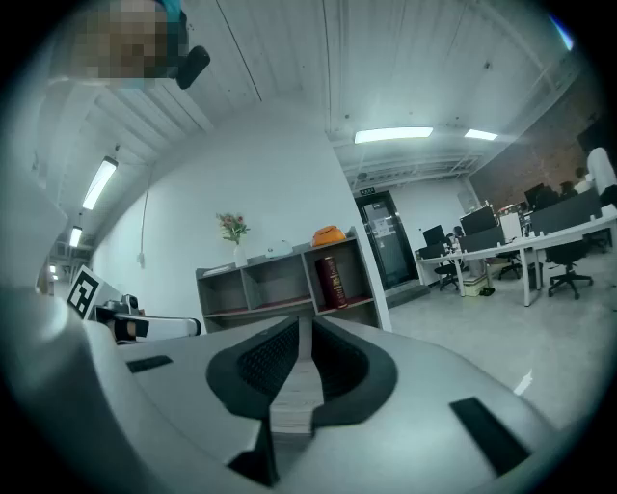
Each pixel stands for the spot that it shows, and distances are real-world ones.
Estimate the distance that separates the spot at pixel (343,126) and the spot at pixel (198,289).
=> 242.9cm
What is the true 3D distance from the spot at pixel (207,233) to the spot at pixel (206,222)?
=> 8.2cm
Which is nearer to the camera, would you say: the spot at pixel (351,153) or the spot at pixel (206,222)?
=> the spot at pixel (206,222)
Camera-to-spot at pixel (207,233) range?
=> 87.7cm
